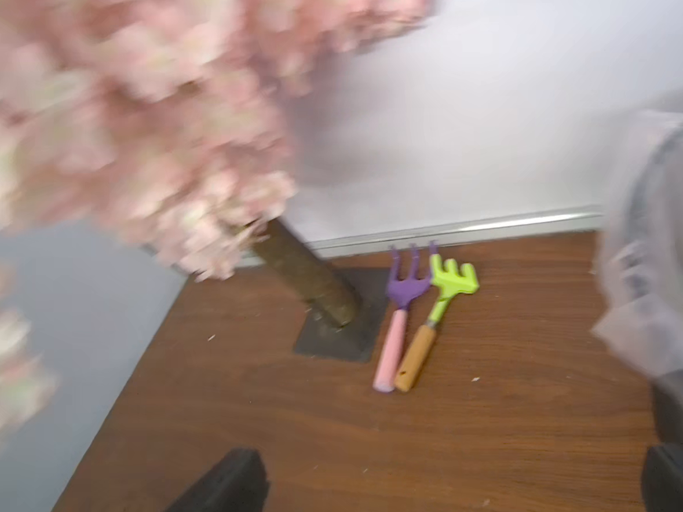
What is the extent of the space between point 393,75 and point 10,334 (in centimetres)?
37.9

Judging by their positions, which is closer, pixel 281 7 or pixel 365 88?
pixel 281 7

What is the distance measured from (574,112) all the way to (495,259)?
222 mm

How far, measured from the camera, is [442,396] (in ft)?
1.558

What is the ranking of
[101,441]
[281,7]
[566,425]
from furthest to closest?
1. [101,441]
2. [566,425]
3. [281,7]

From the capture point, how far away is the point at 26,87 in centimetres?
24.7

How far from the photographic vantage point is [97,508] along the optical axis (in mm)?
691

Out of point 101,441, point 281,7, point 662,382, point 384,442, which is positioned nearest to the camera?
point 662,382

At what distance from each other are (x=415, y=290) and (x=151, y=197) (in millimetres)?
359

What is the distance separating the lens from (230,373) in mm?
700

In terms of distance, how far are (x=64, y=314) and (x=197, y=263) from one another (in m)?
0.506

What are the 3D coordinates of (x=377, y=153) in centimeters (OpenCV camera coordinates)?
(5.4, -13.2, 53.2)

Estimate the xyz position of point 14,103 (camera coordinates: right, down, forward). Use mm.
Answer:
(-165, -75, 246)

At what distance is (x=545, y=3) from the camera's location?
12.54 inches

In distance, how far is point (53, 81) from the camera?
0.255m

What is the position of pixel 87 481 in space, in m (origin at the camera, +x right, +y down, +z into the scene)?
(-0.381, 0.326, 0.738)

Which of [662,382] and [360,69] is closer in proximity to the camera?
[662,382]

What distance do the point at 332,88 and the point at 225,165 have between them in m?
0.178

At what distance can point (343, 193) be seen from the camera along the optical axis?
2.040 feet

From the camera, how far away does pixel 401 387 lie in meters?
0.497

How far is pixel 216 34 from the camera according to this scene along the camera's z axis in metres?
0.271

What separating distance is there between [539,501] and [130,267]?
2.699 feet

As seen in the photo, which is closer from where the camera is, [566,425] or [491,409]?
[566,425]
